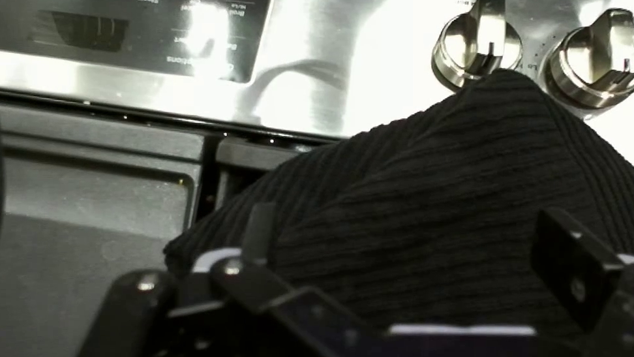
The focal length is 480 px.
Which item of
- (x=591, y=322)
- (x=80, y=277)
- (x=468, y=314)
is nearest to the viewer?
(x=591, y=322)

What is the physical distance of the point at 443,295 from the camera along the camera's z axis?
0.211 meters

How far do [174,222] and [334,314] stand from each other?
20.1 centimetres

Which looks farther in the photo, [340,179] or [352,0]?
[352,0]

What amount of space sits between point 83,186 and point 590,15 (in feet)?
1.106

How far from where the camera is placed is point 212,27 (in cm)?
31.9

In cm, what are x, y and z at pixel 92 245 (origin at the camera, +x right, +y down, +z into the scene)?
(-12.9, 3.8, 27.6)

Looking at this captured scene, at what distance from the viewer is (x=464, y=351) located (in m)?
0.090

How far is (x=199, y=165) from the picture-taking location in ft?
0.896

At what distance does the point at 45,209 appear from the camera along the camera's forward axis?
0.926 ft

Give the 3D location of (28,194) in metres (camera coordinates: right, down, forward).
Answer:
(-0.171, 0.009, 0.285)

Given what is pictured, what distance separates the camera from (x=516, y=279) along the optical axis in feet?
0.685

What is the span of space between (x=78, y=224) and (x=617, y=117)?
0.329 m

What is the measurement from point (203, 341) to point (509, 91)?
188 mm

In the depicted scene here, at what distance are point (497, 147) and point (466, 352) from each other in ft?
0.501

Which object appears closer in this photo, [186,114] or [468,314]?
[468,314]

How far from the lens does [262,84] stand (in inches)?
12.00

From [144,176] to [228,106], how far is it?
0.218 feet

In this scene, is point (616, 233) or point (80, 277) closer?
point (616, 233)

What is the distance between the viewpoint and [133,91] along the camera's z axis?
305 millimetres

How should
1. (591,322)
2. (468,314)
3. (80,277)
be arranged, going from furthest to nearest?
(80,277)
(468,314)
(591,322)

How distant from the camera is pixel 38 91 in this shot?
12.09 inches

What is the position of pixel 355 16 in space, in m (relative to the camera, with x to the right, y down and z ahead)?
(0.026, -0.108, 0.318)
